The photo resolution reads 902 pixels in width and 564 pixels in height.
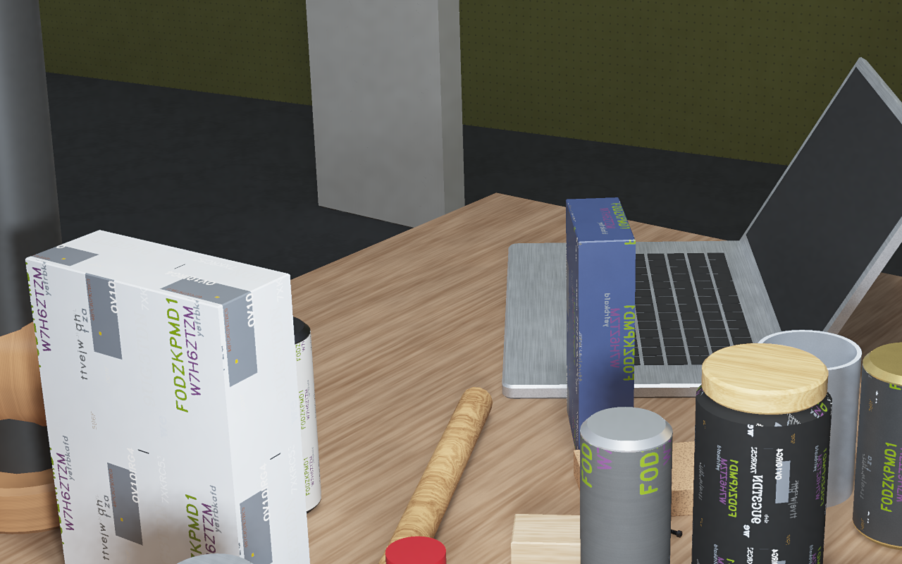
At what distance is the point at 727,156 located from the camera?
415.1 centimetres

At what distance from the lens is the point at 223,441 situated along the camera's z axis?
0.924 m

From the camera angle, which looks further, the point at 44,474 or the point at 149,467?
the point at 44,474

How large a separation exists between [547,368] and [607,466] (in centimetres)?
39.5

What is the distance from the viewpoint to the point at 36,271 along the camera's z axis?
975 mm

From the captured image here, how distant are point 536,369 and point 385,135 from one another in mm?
2404

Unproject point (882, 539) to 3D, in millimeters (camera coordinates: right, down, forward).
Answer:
(279, 167, 1049)

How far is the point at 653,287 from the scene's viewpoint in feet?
4.814

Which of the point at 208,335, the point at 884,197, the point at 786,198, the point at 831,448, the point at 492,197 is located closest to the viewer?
the point at 208,335

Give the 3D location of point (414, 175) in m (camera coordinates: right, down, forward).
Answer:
(-0.083, -0.239, 3.649)

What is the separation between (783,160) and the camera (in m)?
4.076

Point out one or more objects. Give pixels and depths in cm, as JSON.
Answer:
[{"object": "box", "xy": [599, 309], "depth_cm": 112.6}, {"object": "jar", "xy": [761, 457], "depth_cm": 93.3}]

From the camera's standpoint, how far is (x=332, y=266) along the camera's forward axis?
158.4 cm

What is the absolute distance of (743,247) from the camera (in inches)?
61.51

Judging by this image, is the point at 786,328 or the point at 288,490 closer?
the point at 288,490

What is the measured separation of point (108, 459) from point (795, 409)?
0.414 m

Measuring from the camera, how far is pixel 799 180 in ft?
4.915

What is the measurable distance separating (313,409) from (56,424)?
0.579 ft
